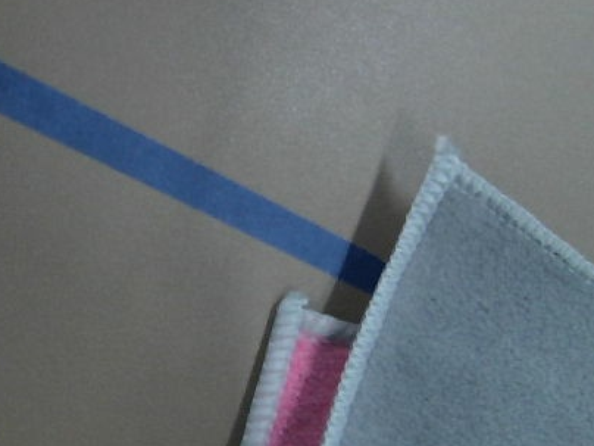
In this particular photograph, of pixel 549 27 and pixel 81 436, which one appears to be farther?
pixel 549 27

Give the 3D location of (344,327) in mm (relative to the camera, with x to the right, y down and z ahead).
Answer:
(12, 27, 178)

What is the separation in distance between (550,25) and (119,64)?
0.133 metres

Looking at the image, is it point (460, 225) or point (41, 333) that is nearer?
point (41, 333)

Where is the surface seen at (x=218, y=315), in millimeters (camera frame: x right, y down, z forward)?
(-19, 22, 163)

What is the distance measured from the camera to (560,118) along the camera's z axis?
0.711 feet

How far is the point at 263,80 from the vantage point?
170 mm

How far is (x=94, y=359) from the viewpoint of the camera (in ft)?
0.488

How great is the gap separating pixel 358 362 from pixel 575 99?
11.0 cm

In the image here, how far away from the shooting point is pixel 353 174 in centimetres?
18.2

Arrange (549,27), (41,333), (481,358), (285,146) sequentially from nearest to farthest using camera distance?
(41,333) → (285,146) → (481,358) → (549,27)

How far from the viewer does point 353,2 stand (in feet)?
0.601

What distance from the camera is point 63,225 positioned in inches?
5.77

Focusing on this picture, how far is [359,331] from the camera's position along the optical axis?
17.6cm

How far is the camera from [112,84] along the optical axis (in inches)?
6.01

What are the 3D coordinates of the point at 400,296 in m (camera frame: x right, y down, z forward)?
(0.027, 0.020, 0.184)

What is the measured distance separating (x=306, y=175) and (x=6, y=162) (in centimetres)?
7.2

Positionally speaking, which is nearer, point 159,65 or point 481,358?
point 159,65

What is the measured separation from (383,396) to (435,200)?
54 mm

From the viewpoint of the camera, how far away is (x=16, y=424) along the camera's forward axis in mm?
140

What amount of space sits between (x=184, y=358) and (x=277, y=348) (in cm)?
2.4

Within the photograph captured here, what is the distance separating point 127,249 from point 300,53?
6.6 cm

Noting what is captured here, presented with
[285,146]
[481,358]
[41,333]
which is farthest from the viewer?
[481,358]
